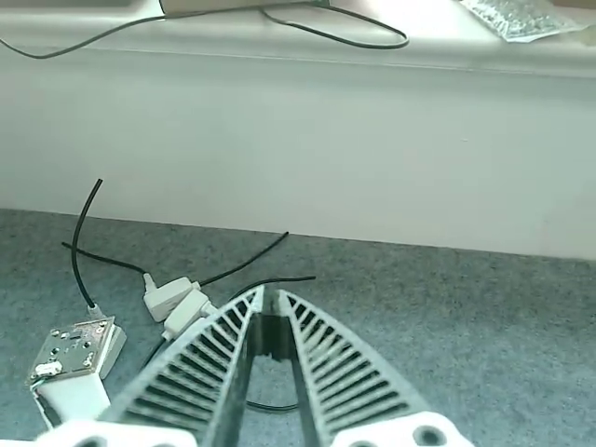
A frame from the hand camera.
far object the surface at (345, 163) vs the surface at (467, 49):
surface at (345, 163)
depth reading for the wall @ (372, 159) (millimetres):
434
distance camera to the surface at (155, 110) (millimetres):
425
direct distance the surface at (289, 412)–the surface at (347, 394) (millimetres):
326
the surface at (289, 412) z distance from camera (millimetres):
384
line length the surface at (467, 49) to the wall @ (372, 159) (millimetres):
144
